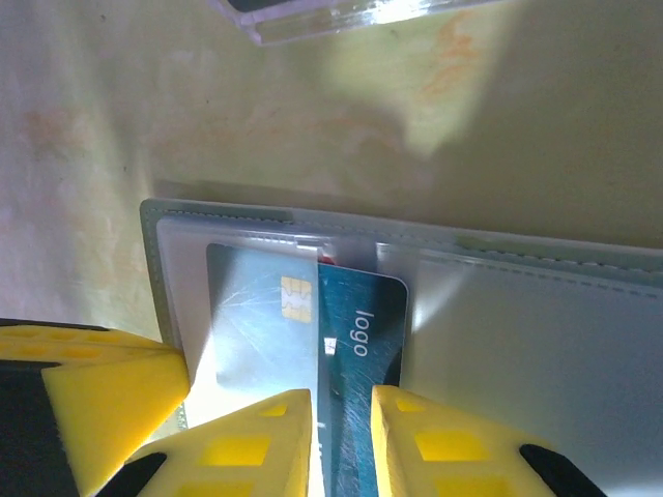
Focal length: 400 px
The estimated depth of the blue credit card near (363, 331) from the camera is 9.0 centimetres.
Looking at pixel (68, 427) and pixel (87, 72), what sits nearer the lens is pixel (68, 427).
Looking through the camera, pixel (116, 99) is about 13.5 centimetres away.
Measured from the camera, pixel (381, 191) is 8.9 centimetres away.
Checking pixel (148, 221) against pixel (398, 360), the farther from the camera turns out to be pixel (148, 221).
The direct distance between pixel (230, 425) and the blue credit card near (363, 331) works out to 3.3 centimetres.
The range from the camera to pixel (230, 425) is 7.3 centimetres.
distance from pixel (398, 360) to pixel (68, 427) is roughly 8.3 centimetres
